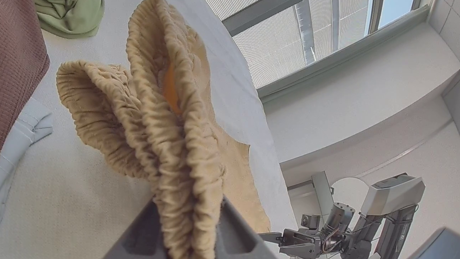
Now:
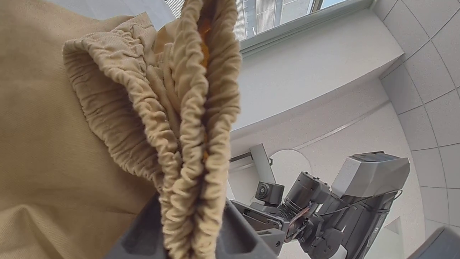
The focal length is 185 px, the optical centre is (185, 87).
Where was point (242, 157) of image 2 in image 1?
[304, 184]
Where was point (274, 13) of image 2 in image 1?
[331, 36]
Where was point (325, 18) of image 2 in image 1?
[383, 38]
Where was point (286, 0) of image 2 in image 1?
[343, 23]
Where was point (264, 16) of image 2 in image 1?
[323, 42]
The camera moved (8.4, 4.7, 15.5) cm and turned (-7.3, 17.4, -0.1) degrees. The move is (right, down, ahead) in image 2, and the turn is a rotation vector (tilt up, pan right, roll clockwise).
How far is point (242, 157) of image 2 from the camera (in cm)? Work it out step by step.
Same point in image 1: (304, 184)
Lens distortion: too large to triangulate
Depth: about 224.7 cm
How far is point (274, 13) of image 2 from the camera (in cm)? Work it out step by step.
Same point in image 1: (331, 36)
Lens distortion: too large to triangulate
Depth: about 177.1 cm
